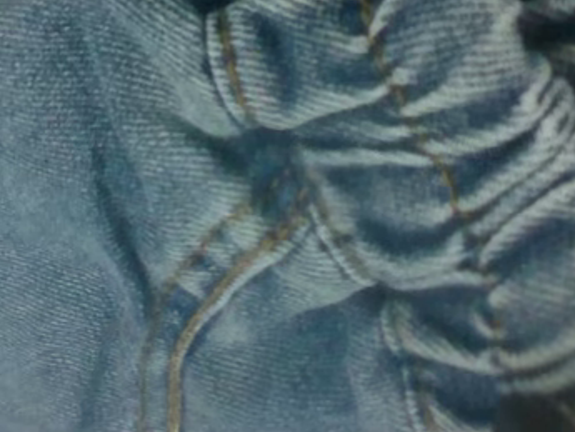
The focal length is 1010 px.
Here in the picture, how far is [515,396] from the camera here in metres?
0.13

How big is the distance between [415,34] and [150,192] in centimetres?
5.5

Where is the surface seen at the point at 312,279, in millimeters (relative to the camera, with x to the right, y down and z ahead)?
(4, 10, 154)

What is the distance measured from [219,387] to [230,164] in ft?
0.15

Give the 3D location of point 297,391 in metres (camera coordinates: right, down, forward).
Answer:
(0.002, 0.029, 0.168)

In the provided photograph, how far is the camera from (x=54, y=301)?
191mm

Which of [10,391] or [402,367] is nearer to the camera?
[402,367]

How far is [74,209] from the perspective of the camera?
0.17m

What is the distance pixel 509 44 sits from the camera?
0.397ft

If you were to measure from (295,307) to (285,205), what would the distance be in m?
0.02

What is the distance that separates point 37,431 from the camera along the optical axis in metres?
0.20

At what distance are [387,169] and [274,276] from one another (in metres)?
0.03

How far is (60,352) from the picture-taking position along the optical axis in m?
0.20

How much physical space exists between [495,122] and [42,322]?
10.6cm

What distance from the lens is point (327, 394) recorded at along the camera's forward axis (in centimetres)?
16.4

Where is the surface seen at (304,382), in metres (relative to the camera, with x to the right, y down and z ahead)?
(0.003, 0.027, 0.166)

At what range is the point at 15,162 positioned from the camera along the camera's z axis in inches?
6.97

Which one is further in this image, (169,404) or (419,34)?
(169,404)

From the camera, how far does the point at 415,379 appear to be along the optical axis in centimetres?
14.8

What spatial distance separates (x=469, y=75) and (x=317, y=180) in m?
0.03
